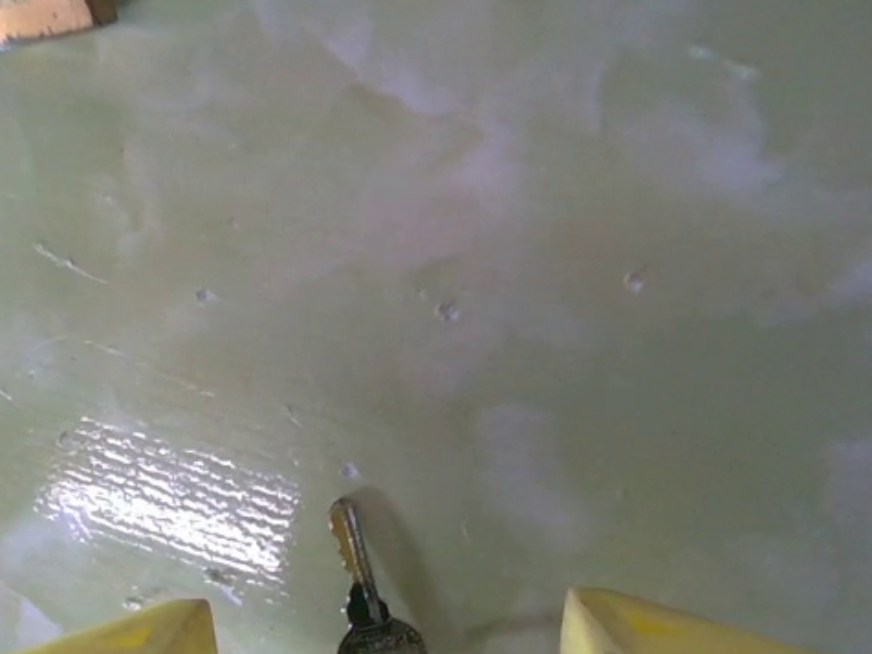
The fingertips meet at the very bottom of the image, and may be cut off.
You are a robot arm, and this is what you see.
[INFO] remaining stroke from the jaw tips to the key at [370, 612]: 2.1 centimeters
